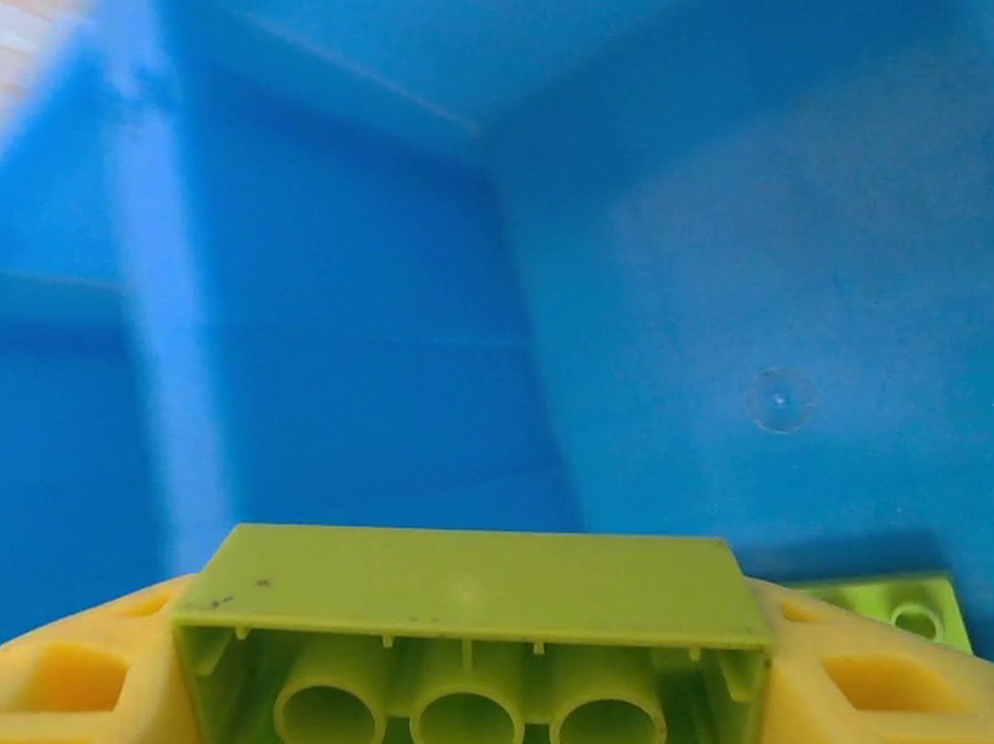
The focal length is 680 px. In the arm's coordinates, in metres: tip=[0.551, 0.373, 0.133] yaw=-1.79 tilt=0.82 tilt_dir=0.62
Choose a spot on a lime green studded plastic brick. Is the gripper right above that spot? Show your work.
Lime green studded plastic brick: at (473, 595)
Going straight down, the gripper lands at: (485, 614)
Error right in the image ≈ 0.013 m
Error up in the image ≈ 0.009 m
Image right, in the arm's axes = (cos(yaw), sin(yaw)) = (cos(-1.79), sin(-1.79)) = (-0.217, -0.976)
Image up, in the arm's axes = (-sin(yaw), cos(yaw)) = (0.976, -0.217)
Move = error right × image right + error up × image up = 0.013 × (-0.217, -0.976) + 0.009 × (0.976, -0.217) = (0.006, -0.015) m
Goal = tip + move = (0.551, 0.373) + (0.006, -0.015) = (0.557, 0.358) m
Distance to move = √(0.006² + (-0.015)²) = 0.016 m
Lined up (within 0.02 m)? 0.016 < 0.02, so yes
